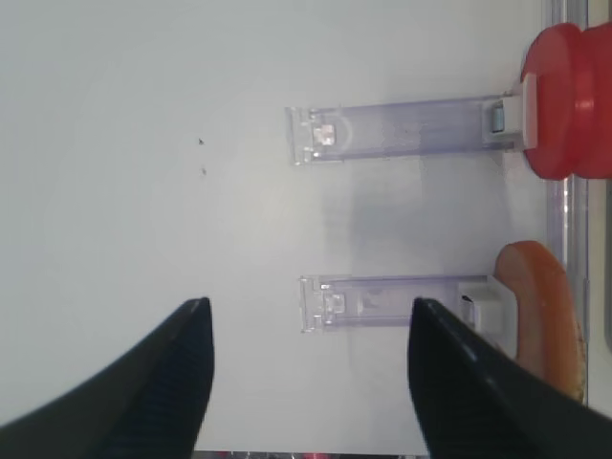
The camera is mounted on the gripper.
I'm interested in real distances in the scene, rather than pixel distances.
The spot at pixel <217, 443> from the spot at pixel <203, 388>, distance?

Approx. 28 centimeters.

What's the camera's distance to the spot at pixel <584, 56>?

Approx. 22 centimeters.

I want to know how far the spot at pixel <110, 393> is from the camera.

Approx. 7 centimeters.

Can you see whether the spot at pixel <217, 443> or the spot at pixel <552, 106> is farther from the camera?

The spot at pixel <217, 443>.

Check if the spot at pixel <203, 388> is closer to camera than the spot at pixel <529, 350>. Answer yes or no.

Yes.

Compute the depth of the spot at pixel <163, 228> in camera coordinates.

Approx. 34 centimeters.

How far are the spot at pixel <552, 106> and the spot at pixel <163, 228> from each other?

Approx. 26 centimeters.

